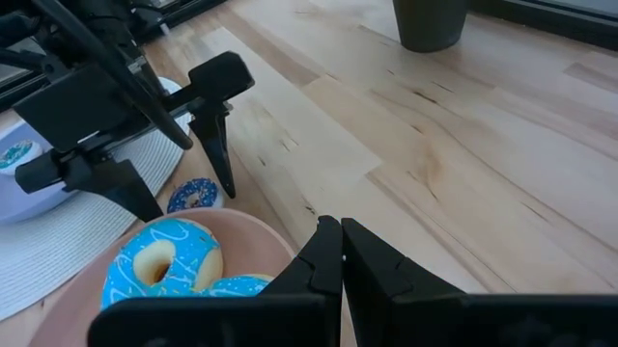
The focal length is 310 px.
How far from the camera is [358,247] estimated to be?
81 mm

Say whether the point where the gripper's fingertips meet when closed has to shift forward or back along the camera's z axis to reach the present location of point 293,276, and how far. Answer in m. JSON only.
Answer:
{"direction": "back", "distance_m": 0.043}

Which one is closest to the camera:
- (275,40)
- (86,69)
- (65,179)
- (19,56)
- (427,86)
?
(86,69)

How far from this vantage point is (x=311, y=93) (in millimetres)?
343

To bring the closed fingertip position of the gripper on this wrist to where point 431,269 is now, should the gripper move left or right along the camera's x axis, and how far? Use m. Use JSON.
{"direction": "right", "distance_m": 0.065}

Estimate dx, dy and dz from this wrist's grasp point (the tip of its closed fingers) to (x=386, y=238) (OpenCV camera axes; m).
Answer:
(0.042, 0.025, 0.106)

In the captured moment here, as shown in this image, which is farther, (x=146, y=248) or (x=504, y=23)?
(x=504, y=23)

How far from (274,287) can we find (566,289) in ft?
0.613

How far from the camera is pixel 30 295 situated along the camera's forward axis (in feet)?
0.849

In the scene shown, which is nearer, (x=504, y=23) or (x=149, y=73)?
(x=149, y=73)

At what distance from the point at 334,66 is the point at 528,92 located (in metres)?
0.195

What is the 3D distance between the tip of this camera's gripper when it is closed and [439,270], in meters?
0.116

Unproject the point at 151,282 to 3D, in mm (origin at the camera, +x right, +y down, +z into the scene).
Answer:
(-107, 72, 209)

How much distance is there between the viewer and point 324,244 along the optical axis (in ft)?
0.274

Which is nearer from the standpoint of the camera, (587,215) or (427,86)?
(587,215)

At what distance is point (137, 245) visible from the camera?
0.717 ft

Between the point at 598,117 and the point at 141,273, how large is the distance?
0.347 meters

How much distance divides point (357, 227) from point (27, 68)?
0.670 m

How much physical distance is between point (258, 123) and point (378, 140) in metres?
0.129

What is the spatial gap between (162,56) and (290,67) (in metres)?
0.254

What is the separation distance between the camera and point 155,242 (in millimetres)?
216

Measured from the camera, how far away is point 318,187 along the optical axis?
0.258 metres

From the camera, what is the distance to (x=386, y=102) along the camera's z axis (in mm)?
303

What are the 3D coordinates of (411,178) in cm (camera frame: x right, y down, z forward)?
(7.8, 0.3, 24.0)

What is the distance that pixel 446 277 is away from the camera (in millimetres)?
190

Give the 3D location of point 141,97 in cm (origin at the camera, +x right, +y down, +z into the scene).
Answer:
(-9.5, -4.4, 17.6)

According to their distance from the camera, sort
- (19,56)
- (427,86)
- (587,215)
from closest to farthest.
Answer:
(587,215), (427,86), (19,56)
